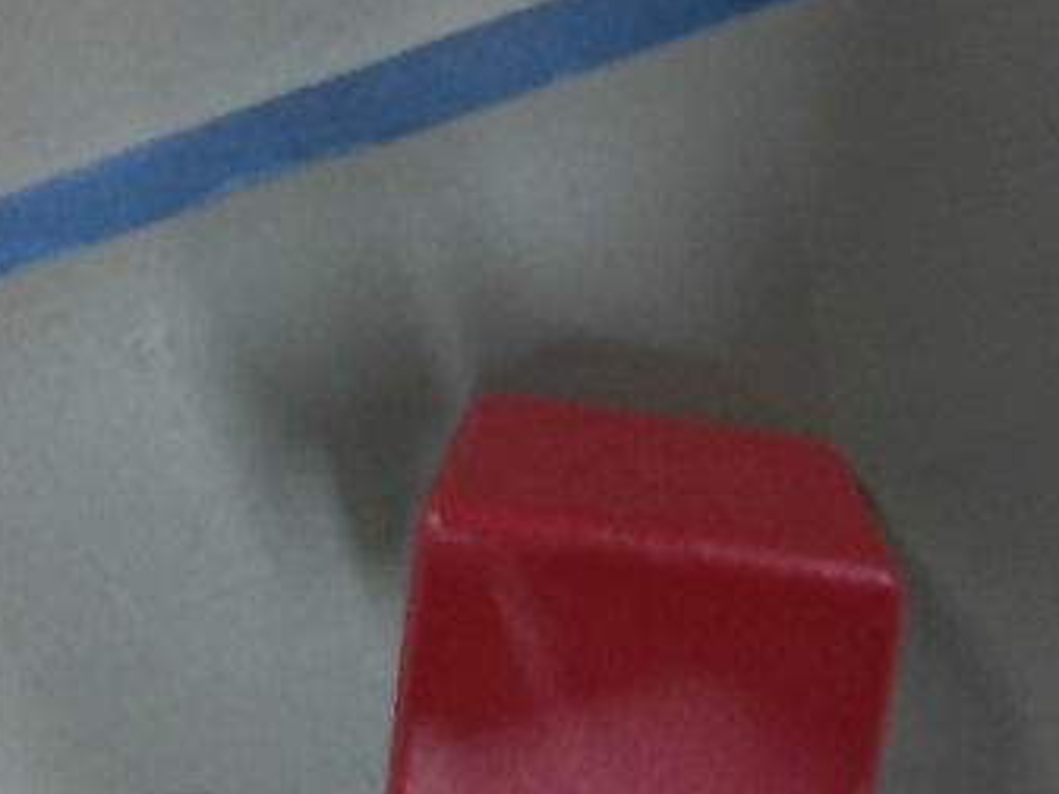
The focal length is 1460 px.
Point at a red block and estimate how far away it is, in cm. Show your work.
Location: (653, 609)
Edge pixels: (405, 663), (882, 738)
Size in the image = sqrt((882 - 405)^2 + (738 - 663)^2) = 483 px
Actual size ≈ 4.8 cm
Distance = focal length * actual size / size in the image = 1460 * 4.8 / 483 = 14.5 cm
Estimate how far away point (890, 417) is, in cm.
19.0
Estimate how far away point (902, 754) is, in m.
0.20
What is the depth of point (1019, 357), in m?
0.19
